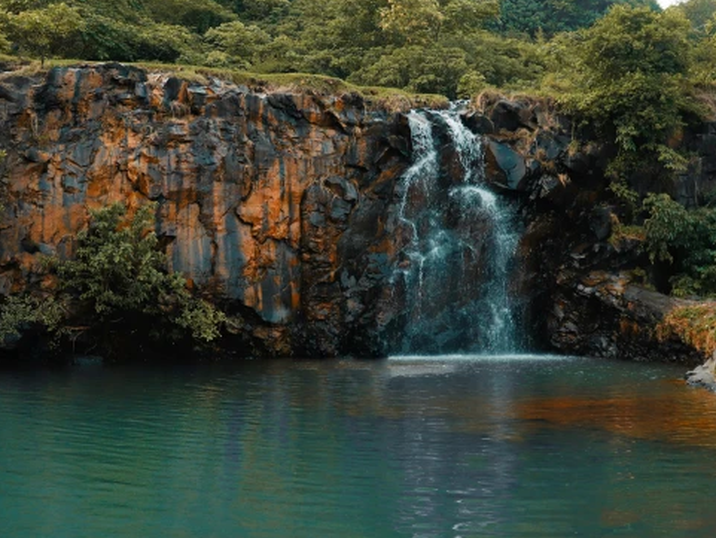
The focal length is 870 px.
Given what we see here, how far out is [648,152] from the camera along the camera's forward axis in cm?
2567

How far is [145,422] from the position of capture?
555 inches

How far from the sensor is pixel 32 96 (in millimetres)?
23242

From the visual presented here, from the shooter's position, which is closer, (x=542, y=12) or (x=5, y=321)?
(x=5, y=321)

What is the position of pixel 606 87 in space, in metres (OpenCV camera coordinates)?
(7.50, -5.48, 25.77)

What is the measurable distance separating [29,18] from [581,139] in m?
16.5

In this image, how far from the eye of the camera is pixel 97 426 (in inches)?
536

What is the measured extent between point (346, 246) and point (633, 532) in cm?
1773

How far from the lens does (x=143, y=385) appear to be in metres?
18.8

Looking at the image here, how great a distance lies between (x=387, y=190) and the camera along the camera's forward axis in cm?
2531

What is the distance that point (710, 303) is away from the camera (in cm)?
2269

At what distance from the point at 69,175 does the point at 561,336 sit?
14.6m

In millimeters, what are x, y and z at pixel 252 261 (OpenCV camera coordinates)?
(-2931, -214, 24478)

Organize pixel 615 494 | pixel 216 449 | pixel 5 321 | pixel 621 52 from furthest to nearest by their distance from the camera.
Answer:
pixel 621 52
pixel 5 321
pixel 216 449
pixel 615 494

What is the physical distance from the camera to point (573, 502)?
8917 millimetres

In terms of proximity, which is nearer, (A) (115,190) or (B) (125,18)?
(A) (115,190)

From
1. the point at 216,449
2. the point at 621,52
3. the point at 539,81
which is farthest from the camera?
the point at 539,81

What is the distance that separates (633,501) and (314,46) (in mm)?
28439

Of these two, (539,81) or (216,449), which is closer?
(216,449)

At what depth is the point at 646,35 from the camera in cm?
2591

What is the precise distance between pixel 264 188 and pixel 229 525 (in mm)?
16927

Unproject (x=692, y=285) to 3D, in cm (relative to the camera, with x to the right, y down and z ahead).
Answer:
(960, 47, 2448)

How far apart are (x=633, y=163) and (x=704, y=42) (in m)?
9.07
